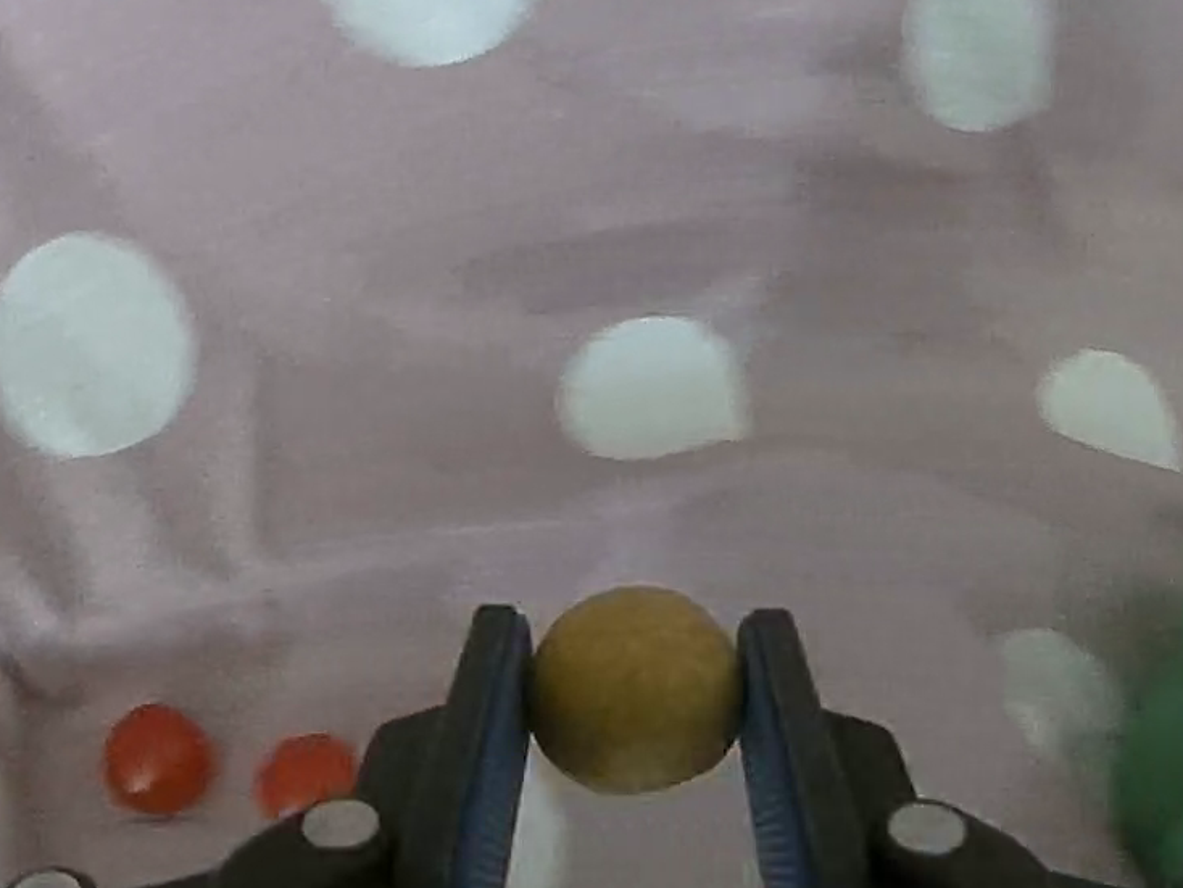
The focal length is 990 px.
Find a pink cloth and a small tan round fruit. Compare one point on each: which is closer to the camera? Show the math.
Pink cloth: pixel (477, 208), depth ≈ 30.8 cm
Small tan round fruit: pixel (635, 692), depth ≈ 10.2 cm
Comparison: 10.2 < 30.8
Answer: small tan round fruit
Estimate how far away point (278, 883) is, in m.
0.07
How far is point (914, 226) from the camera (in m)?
0.36
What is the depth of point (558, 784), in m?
0.26
